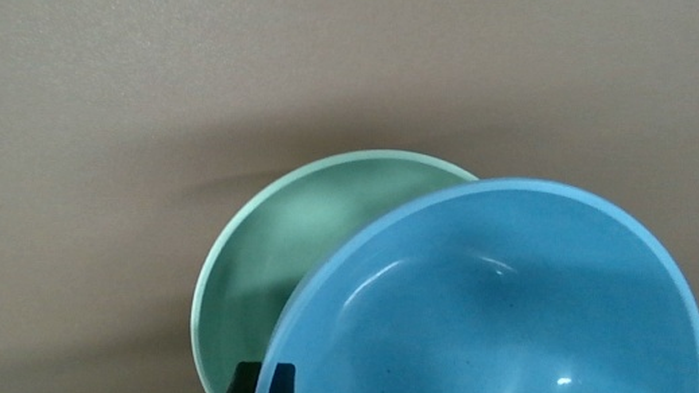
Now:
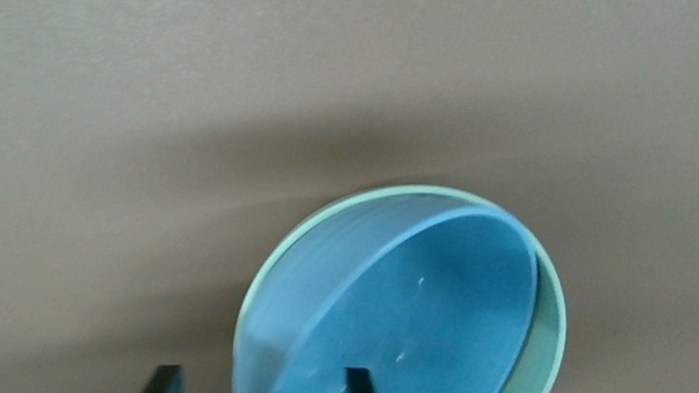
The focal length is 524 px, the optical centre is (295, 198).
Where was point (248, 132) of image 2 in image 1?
[207, 105]
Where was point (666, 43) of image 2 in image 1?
[645, 4]
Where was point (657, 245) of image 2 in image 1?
[641, 217]
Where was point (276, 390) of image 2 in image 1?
moved
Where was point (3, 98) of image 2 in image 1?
out of view
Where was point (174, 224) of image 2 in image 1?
[132, 203]
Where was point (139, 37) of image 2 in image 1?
[88, 5]
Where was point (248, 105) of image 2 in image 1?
[206, 76]
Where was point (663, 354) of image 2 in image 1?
hidden
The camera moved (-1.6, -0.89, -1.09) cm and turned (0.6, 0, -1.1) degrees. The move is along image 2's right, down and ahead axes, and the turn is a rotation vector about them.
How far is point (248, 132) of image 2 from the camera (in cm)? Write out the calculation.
Match in image 1: (207, 105)
Lens distortion: small
With the camera's turn undone = (207, 105) rotated by (-0.6, 0, 1.1) degrees = (209, 109)
Shift in x = 209 - 248 = -39 px
Pixels from centre = 209 - 295 = -86 px
Depth = (focal length × move right - pixels from centre × move ahead) / shift = (524 × (-1.6) - (-86) × (-1.09)) / (-39) = (-838.4 - 93.74) / (-39) = -932.14 / (-39) = 23.9 cm
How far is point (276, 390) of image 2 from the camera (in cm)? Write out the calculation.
Match in image 1: it moved, so can't triangulate
Estimated depth ≈ 17.8 cm
